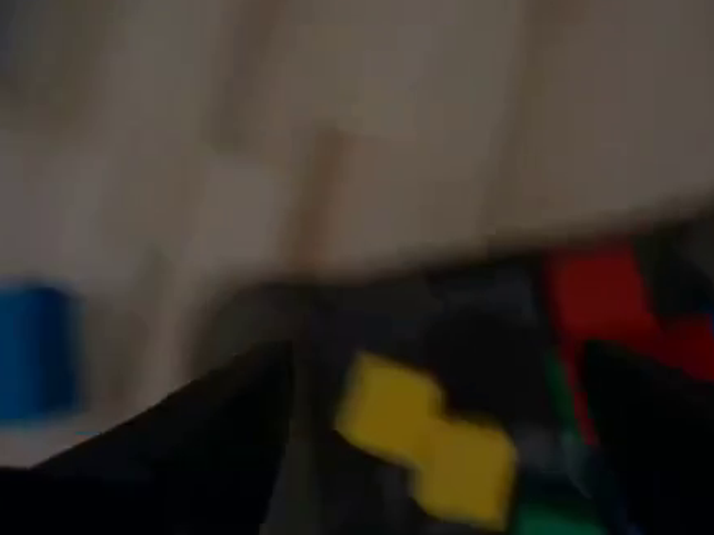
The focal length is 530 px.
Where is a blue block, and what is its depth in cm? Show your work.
Pixel: (23, 352)
Edges: (19, 286), (27, 422)
Span in pixels = sqrt((27 - 19)^2 + (422 - 286)^2) = 136 px
Actual span ≈ 5.8 cm
Distance from the camera = focal length * actual span / span in pixels = 530 * 5.8 / 136 = 22.6 cm
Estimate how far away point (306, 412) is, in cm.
22.8
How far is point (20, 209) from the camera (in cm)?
25.5
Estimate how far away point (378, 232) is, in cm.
23.4
